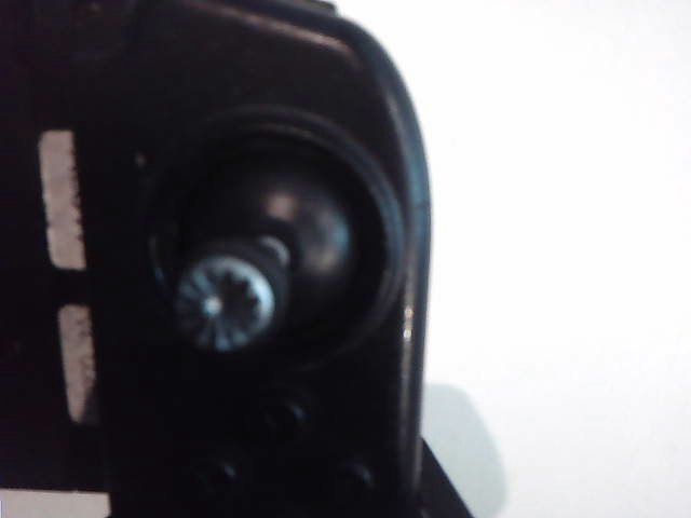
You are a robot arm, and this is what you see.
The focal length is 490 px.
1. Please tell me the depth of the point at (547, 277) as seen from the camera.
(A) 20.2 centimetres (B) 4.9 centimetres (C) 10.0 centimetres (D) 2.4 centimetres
(C)
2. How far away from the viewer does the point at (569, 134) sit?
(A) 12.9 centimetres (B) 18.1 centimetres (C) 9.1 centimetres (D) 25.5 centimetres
(C)
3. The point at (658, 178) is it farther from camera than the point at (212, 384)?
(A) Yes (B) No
(A)
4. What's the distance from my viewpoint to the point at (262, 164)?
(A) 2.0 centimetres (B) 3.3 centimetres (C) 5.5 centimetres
(C)
